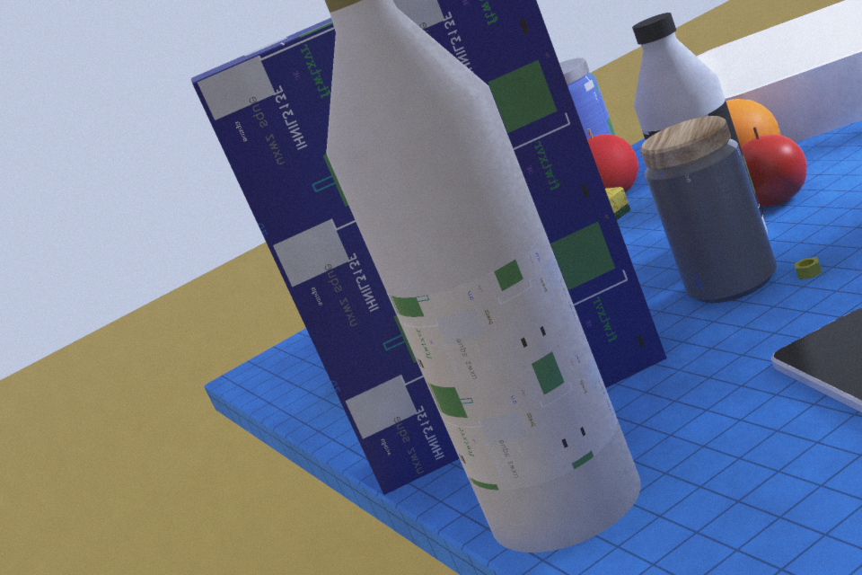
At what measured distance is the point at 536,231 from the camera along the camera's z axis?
0.57m

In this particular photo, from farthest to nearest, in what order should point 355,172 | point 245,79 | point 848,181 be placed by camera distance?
1. point 848,181
2. point 245,79
3. point 355,172

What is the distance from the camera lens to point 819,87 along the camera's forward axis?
1056 mm

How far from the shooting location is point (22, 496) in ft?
11.42

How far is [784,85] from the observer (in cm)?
105.9

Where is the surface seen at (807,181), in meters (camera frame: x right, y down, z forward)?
(0.317, -0.089, 0.966)

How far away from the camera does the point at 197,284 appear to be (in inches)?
205.47

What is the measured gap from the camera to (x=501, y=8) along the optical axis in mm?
685

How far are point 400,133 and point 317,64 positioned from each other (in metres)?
0.16

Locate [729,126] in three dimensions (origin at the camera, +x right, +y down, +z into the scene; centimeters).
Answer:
(22.4, -12.1, 86.2)

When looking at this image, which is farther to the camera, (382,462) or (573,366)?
(382,462)

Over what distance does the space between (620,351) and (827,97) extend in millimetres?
446

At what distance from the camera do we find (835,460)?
579 mm

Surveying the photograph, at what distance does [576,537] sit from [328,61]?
0.996 ft

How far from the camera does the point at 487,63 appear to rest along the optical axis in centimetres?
69.0

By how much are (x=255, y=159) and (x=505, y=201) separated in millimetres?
184

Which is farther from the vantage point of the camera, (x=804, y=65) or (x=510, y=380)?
(x=804, y=65)

